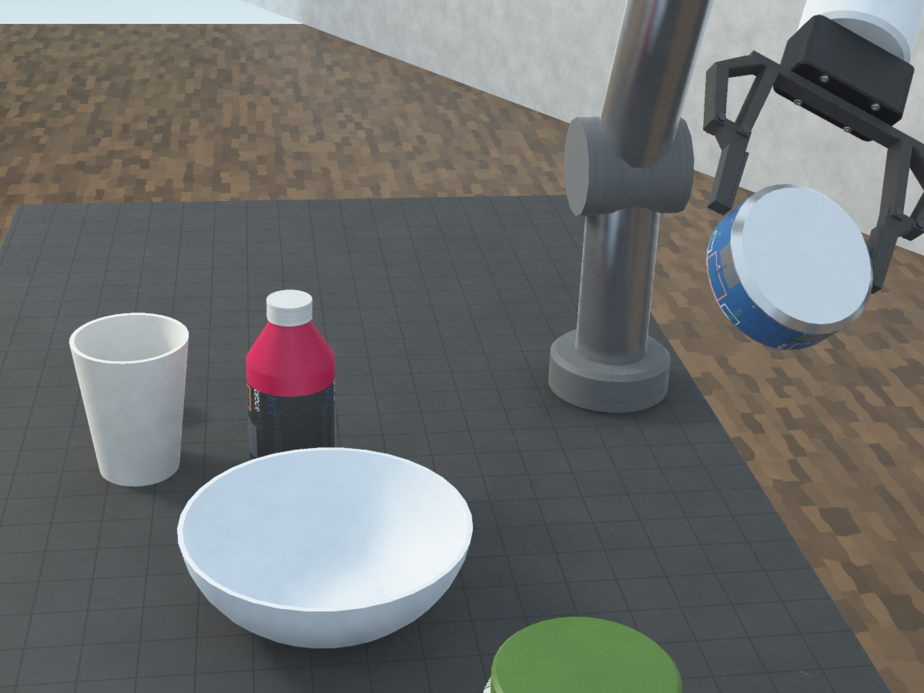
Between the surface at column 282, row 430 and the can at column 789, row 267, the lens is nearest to the can at column 789, row 267.
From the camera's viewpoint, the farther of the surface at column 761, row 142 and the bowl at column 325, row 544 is the surface at column 761, row 142.
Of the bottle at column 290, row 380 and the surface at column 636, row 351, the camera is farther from the surface at column 636, row 351.
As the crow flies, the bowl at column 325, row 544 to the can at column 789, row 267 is 0.36 m.
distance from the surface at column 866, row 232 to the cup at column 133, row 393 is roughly 2.75 m
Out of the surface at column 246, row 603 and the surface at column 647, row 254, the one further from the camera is the surface at column 647, row 254.
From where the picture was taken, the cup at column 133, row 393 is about 0.92 m away.
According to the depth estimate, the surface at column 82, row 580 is 0.87 m from the camera.
